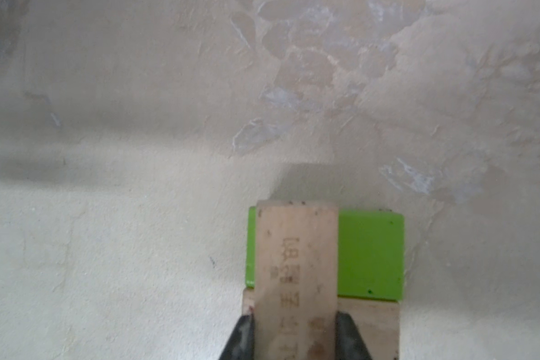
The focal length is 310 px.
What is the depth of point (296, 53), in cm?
15.7
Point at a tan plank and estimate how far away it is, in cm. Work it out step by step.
Location: (297, 229)
Opposite edges: (254, 320), (333, 321)
Size in the image = sqrt((333 - 254)^2 + (321 - 320)^2) = 79 px
Actual size: about 2.3 cm
Distance from the camera = focal length * actual size / size in the image = 310 * 2.3 / 79 = 9.0 cm
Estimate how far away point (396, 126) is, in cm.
14.7
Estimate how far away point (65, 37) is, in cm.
17.7
